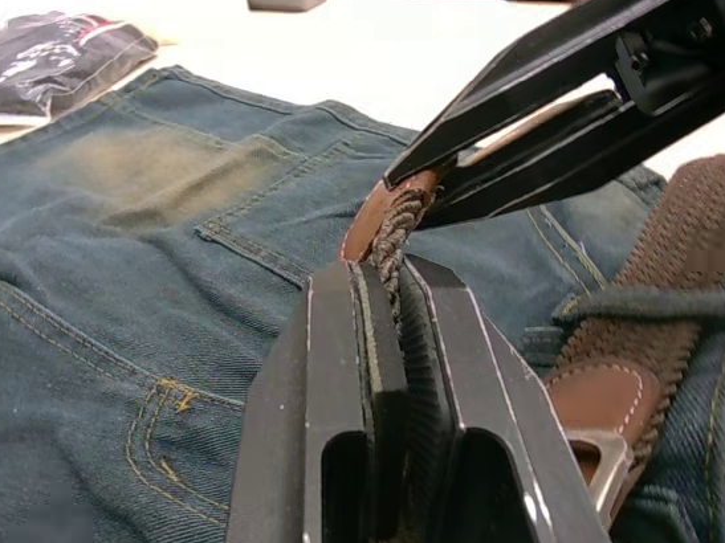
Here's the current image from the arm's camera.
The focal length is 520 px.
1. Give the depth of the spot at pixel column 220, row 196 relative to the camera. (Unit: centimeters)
32.7 centimeters.
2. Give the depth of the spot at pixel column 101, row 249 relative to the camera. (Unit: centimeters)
27.2 centimeters.
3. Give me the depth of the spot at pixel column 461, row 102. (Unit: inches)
4.4 inches.
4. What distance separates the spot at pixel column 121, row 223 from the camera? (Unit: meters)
0.305 meters.
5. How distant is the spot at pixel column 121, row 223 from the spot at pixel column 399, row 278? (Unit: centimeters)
26.8 centimeters.
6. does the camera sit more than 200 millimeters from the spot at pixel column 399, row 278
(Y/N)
N.
